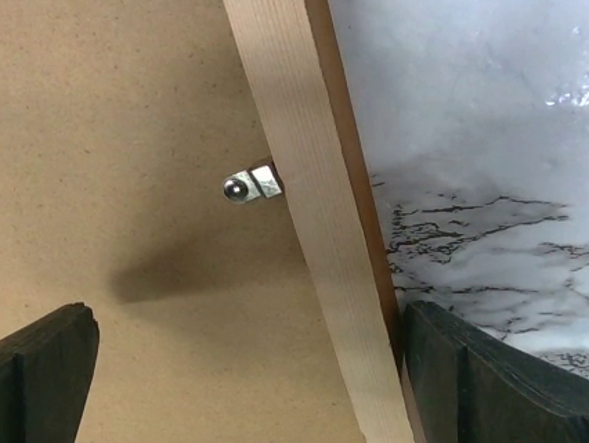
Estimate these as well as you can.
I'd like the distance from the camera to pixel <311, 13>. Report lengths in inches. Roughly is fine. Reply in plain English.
In camera coordinates, pixel <311, 13> has a depth of 4in.
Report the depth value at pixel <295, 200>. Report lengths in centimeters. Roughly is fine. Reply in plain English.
The estimated depth of pixel <295, 200> from the camera is 12cm.
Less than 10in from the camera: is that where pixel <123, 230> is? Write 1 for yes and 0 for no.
1
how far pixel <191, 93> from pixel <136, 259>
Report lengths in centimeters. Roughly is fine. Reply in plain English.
The straight-line distance between pixel <191, 93> and pixel <136, 259> is 5cm.
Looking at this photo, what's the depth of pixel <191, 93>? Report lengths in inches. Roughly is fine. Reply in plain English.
Looking through the camera, pixel <191, 93> is about 5in away.
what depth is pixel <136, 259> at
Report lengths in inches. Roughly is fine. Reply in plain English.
Pixel <136, 259> sits 6in from the camera.
